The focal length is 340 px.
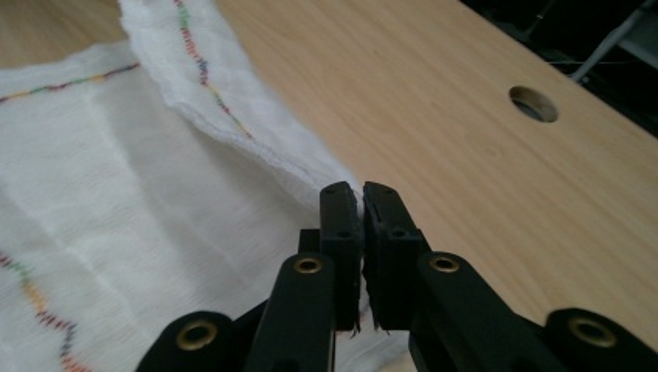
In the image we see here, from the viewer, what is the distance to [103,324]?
0.14 m

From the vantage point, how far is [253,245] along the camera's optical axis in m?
0.18

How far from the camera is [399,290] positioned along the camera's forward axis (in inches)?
3.00

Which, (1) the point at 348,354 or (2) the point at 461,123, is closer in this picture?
(1) the point at 348,354

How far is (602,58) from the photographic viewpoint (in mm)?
1568

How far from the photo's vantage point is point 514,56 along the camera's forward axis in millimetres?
361

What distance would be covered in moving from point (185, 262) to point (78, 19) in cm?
21.7

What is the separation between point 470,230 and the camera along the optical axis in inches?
8.48

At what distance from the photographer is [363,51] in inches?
11.98

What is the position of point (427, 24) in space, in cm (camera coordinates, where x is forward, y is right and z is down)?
(36.0, 10.6, -17.4)

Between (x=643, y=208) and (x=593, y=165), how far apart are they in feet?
0.15

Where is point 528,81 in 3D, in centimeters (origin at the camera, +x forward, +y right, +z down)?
(33.7, 20.1, -10.5)

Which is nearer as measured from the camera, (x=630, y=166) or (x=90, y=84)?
(x=90, y=84)

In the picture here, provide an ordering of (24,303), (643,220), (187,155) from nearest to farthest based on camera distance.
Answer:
(24,303), (187,155), (643,220)

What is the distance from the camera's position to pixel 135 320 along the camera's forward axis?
14.8 cm

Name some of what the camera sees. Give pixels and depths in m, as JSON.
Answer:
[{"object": "cloth", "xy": [117, 233], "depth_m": 0.167}]

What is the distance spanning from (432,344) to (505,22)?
2.38m

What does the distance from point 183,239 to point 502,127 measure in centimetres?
25.8
